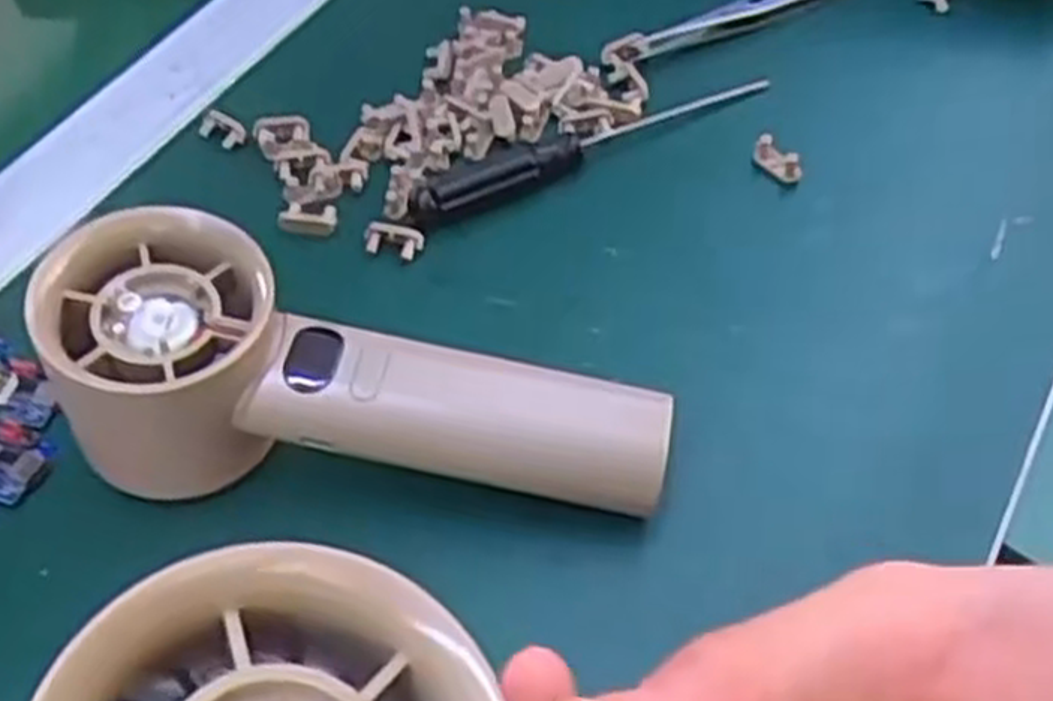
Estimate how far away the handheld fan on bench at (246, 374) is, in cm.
28.7
